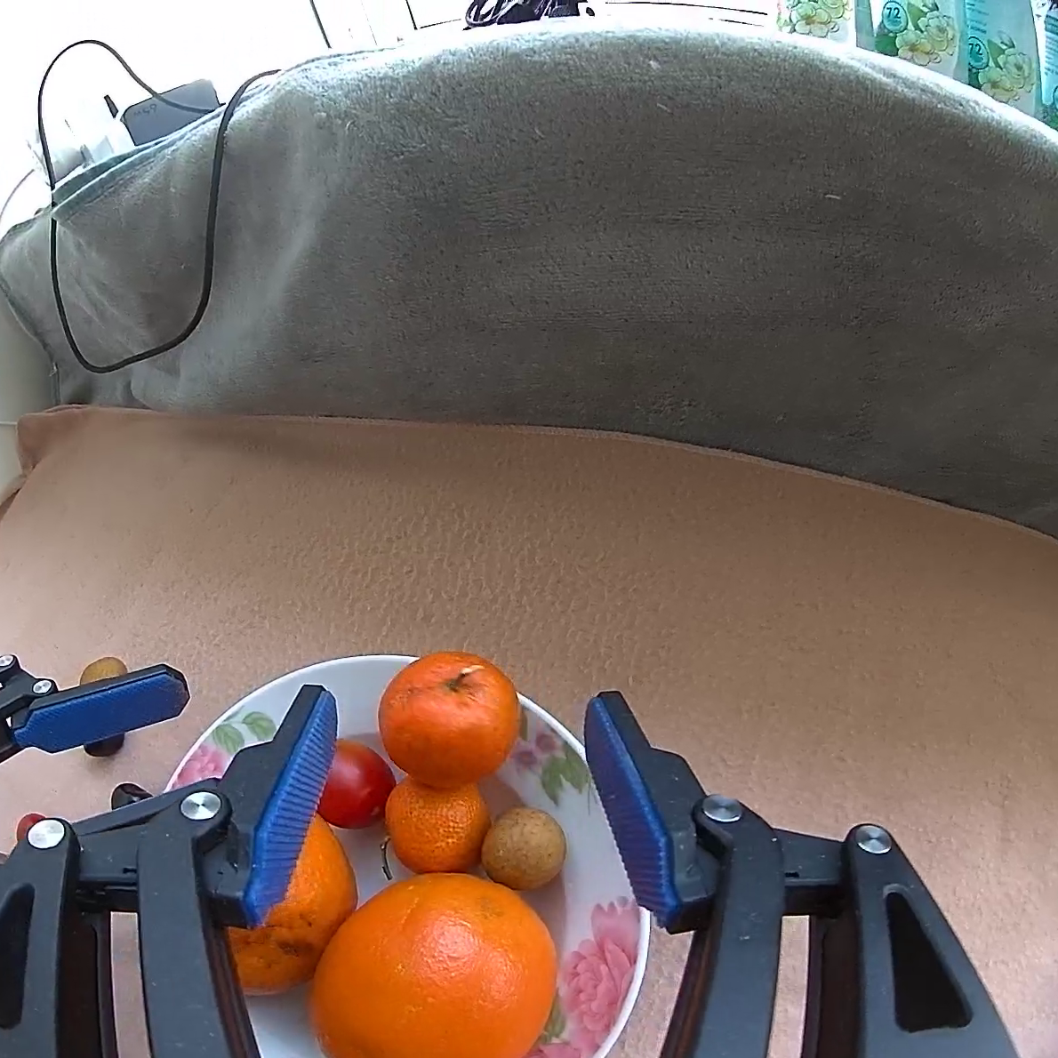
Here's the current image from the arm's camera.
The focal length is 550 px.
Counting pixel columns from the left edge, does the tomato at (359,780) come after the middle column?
No.
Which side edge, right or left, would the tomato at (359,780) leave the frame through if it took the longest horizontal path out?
Right.
